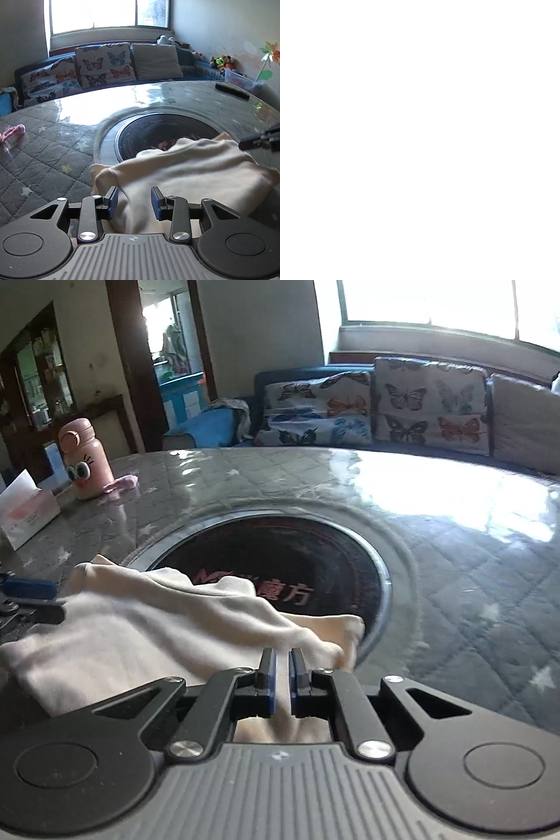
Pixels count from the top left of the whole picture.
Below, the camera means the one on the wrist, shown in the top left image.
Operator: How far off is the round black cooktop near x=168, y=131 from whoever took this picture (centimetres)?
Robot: 33.5 centimetres.
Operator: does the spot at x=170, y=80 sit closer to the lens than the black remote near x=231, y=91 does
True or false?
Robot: False.
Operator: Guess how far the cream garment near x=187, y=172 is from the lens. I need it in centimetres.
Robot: 22.0 centimetres.
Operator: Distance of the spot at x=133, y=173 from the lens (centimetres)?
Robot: 20.7 centimetres.
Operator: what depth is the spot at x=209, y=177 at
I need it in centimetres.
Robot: 21.1 centimetres.
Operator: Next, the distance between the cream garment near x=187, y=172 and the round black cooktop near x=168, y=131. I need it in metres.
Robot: 0.132 metres.
